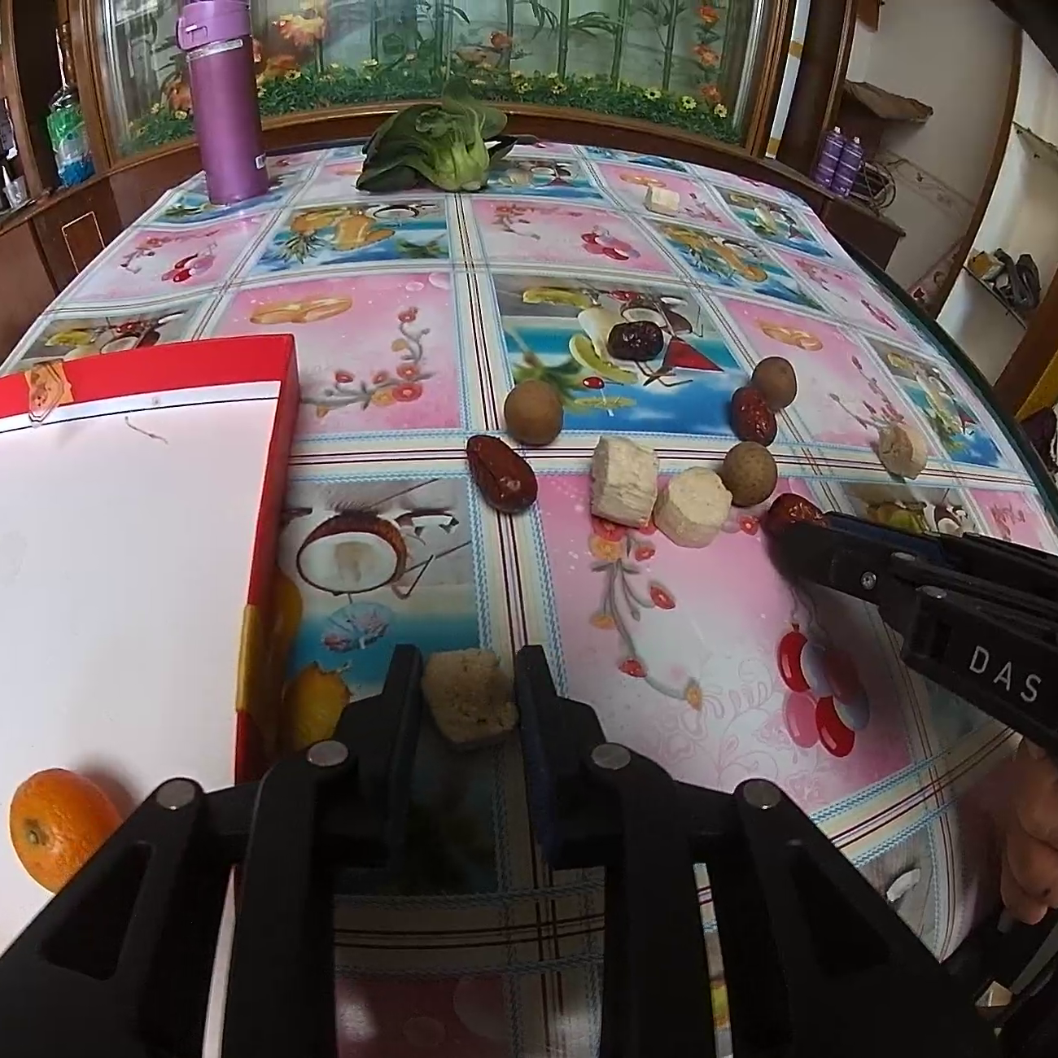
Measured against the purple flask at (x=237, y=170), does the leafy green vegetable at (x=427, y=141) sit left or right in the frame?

right

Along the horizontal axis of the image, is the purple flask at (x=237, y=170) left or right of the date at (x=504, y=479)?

left

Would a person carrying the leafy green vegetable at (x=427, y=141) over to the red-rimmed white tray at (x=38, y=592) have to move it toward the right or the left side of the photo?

left

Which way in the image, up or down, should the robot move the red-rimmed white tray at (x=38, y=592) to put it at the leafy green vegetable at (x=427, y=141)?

up

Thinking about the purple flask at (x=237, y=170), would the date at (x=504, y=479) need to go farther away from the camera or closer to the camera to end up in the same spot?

farther

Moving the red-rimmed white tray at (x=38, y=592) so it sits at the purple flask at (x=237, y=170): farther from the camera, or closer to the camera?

farther

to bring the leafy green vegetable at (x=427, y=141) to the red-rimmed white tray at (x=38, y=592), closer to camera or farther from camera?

closer

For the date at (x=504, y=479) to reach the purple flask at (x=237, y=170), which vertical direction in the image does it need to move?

up

